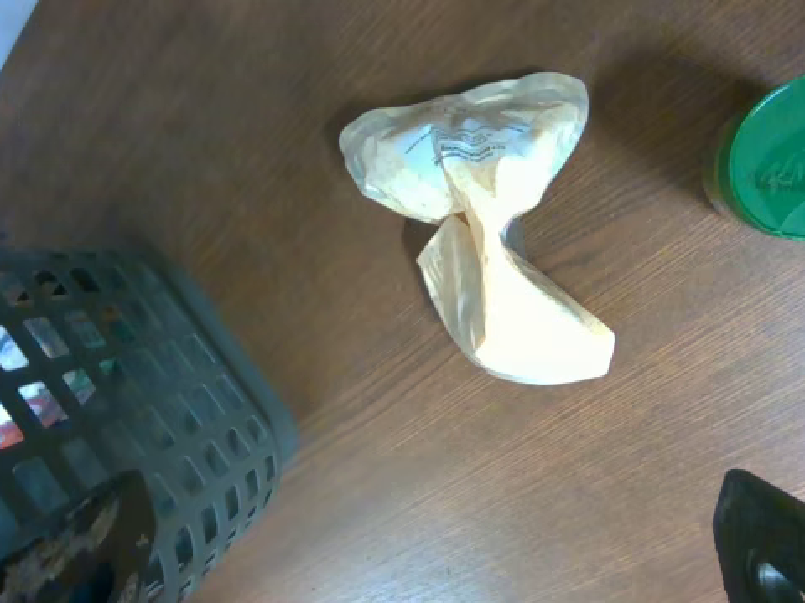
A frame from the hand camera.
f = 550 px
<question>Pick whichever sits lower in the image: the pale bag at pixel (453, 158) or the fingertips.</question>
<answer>the fingertips</answer>
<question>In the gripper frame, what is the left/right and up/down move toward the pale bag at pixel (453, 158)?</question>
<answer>right: 0.6cm, up: 2.3cm</answer>
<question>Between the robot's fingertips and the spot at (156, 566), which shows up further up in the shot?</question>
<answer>the robot's fingertips</answer>
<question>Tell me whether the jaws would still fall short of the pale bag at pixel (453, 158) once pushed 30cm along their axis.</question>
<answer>nope</answer>
